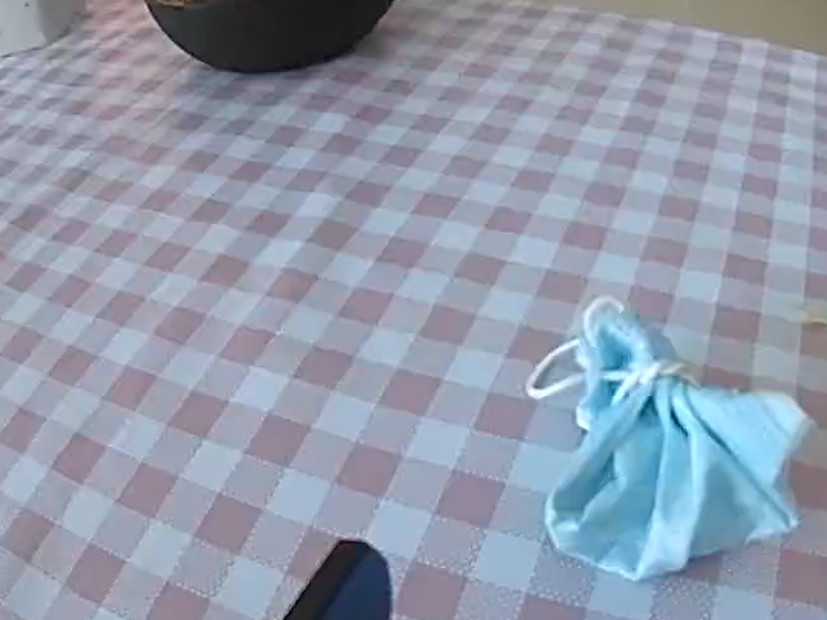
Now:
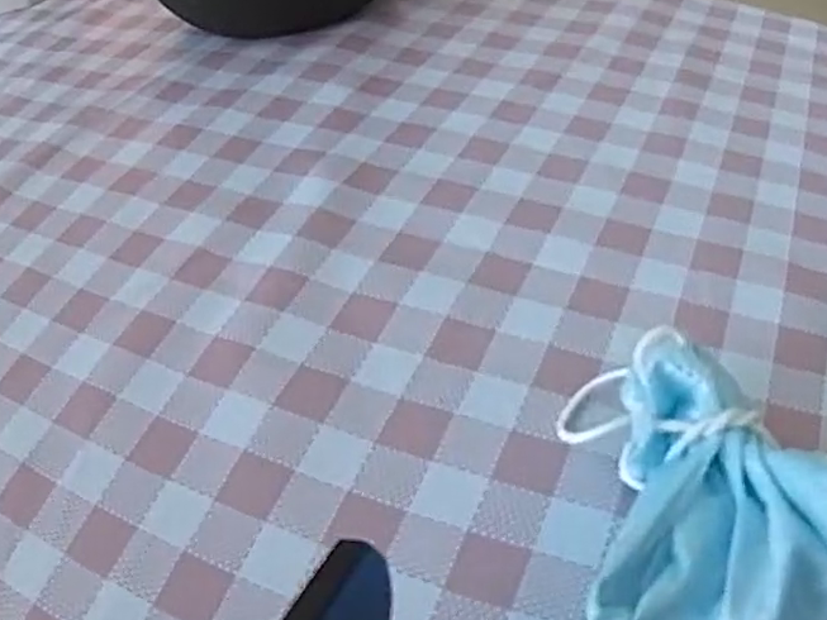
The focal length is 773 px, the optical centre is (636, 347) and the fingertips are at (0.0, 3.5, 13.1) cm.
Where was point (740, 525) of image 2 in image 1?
[667, 449]
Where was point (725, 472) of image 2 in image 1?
[656, 409]
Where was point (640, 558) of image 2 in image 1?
[587, 476]
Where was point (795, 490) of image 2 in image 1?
[711, 419]
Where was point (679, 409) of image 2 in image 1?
[622, 363]
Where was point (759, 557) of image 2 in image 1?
[683, 473]
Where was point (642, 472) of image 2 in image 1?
[593, 415]
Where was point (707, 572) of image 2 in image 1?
[641, 486]
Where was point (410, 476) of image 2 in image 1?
[407, 428]
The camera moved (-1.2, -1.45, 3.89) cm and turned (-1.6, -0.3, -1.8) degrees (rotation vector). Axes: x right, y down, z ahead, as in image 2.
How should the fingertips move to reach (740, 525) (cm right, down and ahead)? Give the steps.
Same point in image 1: (667, 449)
Lens distortion: small
With the camera's turn undone = (667, 449) rotated by (1.6, 0.3, 1.8) degrees = (668, 428)
Parallax in y = 428 − 525 = -97 px
Pixels from centre = 428 − 347 = 81 px
Depth = (focal length × move down − pixels from centre × move ahead) ÷ parallax = (773 × (-1.45) − 81 × 3.89) ÷ (-97) = (-1120.85 − 315.09) ÷ (-97) = -1435.94 ÷ (-97) = 14.8 cm
Right of the camera = (x − centre x) × depth ÷ focal length = (740 − 636) × 14.8 ÷ 773 = 2.0 cm
Down from the camera = (y − centre y) × depth ÷ focal length = (525 − 347) × 14.8 ÷ 773 = 3.4 cm
From the fingertips = (right, down, depth) − fingertips = (2.0, 3.4, 14.8) − (0.0, 3.5, 13.1) = (2.0, -0.1, 1.7) cm
Between the fingers? no
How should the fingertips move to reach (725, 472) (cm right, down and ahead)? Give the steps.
Same point in image 1: (656, 409)
Lens distortion: small
With the camera's turn undone = (656, 409) rotated by (1.6, 0.3, 1.8) degrees = (658, 388)
Parallax in y = 388 − 472 = -84 px
Pixels from centre = 388 − 347 = 41 px
Depth = (focal length × move down − pixels from centre × move ahead) ÷ parallax = (773 × (-1.45) − 41 × 3.89) ÷ (-84) = (-1120.85 − 159.49) ÷ (-84) = -1280.34 ÷ (-84) = 15.2 cm
Right of the camera = (x − centre x) × depth ÷ focal length = (725 − 636) × 15.2 ÷ 773 = 1.8 cm
Down from the camera = (y − centre y) × depth ÷ focal length = (472 − 347) × 15.2 ÷ 773 = 2.5 cm
From the fingertips = (right, down, depth) − fingertips = (1.8, 2.5, 15.2) − (0.0, 3.5, 13.1) = (1.8, -1.0, 2.1) cm
Between the fingers? no
